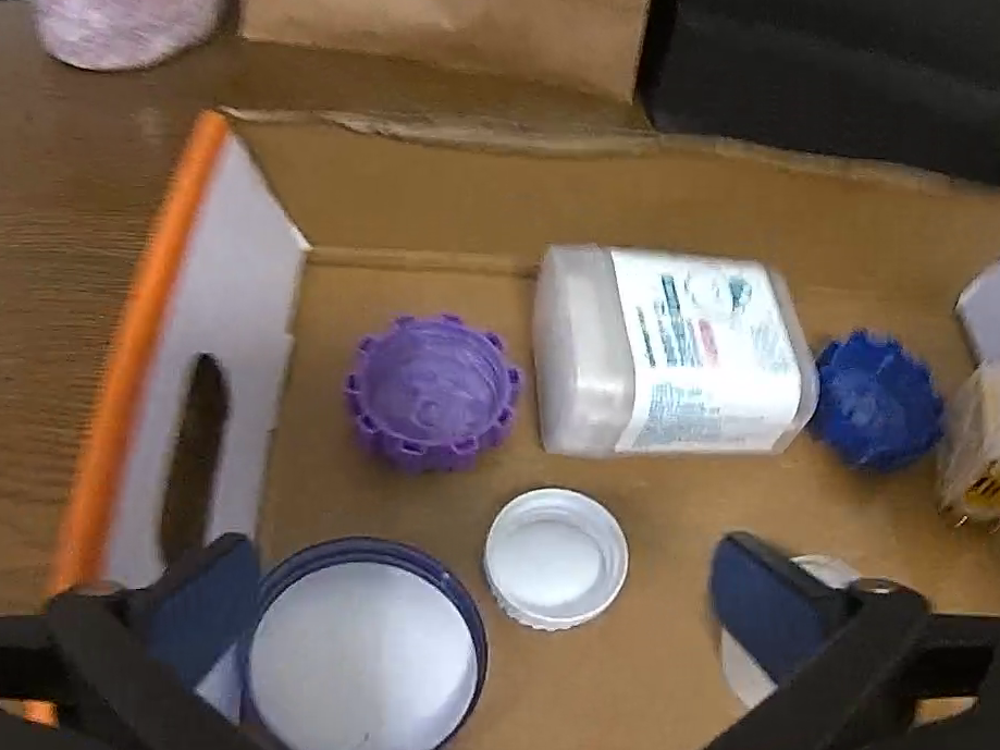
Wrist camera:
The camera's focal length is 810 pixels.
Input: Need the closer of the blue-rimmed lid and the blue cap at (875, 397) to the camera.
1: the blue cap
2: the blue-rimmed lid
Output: 2: the blue-rimmed lid
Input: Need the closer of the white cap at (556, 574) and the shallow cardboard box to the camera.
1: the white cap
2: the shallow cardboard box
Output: 1: the white cap
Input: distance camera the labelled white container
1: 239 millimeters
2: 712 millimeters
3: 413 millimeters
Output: 1: 239 millimeters
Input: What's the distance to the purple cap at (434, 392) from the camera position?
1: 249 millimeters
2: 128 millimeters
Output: 1: 249 millimeters
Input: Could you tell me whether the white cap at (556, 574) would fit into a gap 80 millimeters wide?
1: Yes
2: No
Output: 1: Yes
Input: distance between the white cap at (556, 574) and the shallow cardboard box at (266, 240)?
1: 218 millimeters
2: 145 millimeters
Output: 2: 145 millimeters
